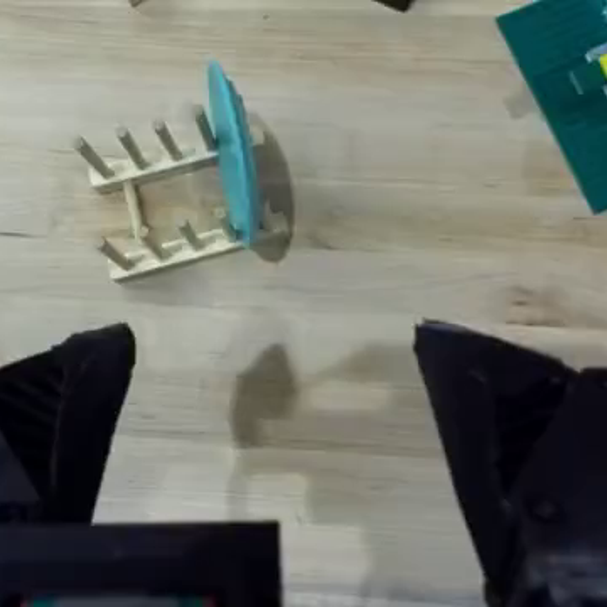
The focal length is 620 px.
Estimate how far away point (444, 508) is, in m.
0.397
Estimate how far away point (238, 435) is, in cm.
41.3
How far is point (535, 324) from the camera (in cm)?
41.2
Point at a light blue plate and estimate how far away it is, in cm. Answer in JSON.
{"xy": [226, 103], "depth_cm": 33.0}
